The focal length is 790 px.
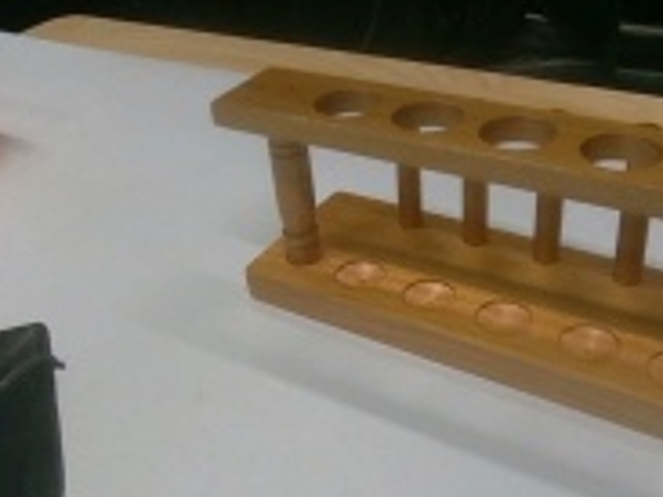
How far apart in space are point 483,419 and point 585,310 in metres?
0.054

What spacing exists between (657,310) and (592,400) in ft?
0.146

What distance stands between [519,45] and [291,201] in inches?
79.11

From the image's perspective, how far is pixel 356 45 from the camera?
1.679 meters

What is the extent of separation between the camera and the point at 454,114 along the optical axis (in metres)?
0.251

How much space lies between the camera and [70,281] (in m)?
0.347

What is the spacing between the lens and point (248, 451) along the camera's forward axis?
0.252m

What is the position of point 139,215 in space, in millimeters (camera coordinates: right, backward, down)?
(-93, -389, -15)

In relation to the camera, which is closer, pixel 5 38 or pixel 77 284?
pixel 77 284

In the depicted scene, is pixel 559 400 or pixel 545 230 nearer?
pixel 559 400

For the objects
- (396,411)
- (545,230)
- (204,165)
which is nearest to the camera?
(396,411)

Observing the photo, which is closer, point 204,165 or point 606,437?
point 606,437

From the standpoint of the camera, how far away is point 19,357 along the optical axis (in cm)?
7.6

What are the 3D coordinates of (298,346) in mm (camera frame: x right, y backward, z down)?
(-12, -294, 37)

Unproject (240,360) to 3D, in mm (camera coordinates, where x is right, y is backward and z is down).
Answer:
(-33, -290, 42)

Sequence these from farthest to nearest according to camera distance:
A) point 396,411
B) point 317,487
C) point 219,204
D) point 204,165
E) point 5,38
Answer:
point 5,38 → point 204,165 → point 219,204 → point 396,411 → point 317,487

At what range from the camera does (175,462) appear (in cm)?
25.2

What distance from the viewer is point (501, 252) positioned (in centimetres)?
30.4

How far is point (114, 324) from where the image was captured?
0.317 m

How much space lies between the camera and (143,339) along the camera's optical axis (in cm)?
30.8

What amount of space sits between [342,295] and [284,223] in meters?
0.037

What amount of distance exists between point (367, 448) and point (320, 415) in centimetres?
2.2

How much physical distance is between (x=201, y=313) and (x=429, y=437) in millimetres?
113
